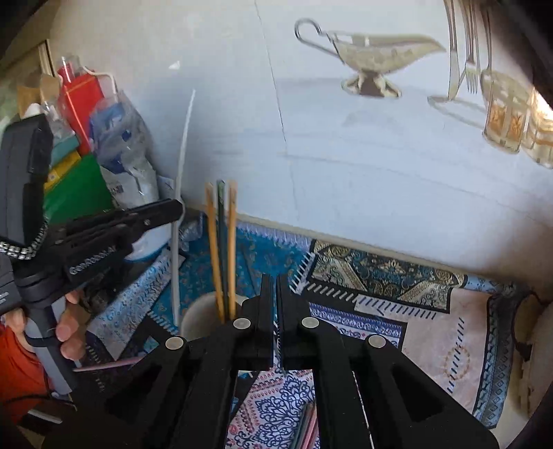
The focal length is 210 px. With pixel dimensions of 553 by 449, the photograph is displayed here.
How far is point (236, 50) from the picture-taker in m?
0.171

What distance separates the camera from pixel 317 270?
1.102 feet

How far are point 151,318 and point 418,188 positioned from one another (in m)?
0.453

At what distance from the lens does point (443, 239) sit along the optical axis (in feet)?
0.699

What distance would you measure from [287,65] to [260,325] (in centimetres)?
22.1

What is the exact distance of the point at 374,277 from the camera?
0.304 m

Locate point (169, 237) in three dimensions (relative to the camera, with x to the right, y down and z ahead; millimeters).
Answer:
(-188, 18, 369)

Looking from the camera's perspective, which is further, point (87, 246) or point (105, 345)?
point (105, 345)

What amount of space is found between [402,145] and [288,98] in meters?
0.128

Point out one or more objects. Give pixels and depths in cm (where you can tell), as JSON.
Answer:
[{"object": "patterned cloth", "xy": [380, 311], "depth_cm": 26.3}, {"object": "grey chopstick", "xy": [176, 265]}]

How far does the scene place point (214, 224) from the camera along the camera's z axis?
0.207 meters

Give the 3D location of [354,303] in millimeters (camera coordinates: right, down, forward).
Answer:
(123, 111, 283)

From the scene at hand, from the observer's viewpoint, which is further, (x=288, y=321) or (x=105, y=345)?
(x=105, y=345)

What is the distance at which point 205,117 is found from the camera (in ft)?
0.868

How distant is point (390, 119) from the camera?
0.161m

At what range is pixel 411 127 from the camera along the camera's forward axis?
154mm

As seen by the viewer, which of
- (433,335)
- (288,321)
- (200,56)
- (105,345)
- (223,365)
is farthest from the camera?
(105,345)

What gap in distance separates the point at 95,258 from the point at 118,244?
0.019 meters
